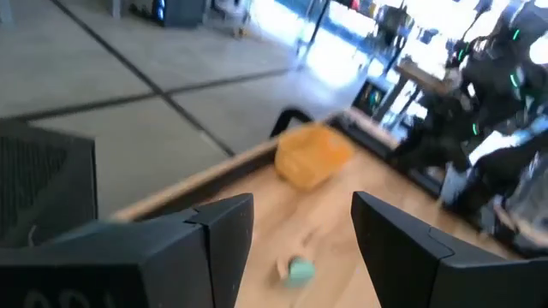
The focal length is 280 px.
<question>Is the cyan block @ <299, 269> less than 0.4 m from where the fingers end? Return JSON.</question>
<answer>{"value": true}</answer>
